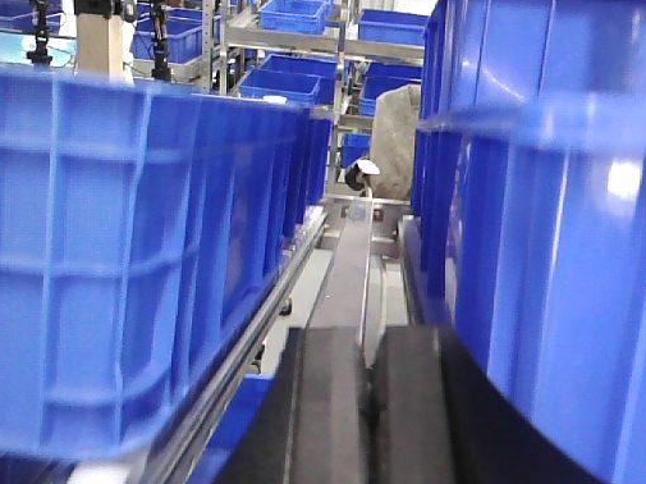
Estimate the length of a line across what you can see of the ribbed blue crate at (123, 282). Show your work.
Actual size ≈ 16.1 cm
Edge pixels: (105, 459), (144, 81)
Apparent size = √((144 - 105)² + (459 - 81)²) = 380 px
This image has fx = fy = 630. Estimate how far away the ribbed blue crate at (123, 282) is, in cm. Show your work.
Distance from the camera = focal length × actual size / apparent size = 630 × 16.1 / 380 = 26.7 cm
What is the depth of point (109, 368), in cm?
26.9
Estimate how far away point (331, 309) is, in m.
0.452
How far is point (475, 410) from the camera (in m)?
0.086
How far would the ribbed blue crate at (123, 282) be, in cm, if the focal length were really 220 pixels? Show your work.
Distance from the camera = focal length × actual size / apparent size = 220 × 16.1 / 380 = 9.3 cm
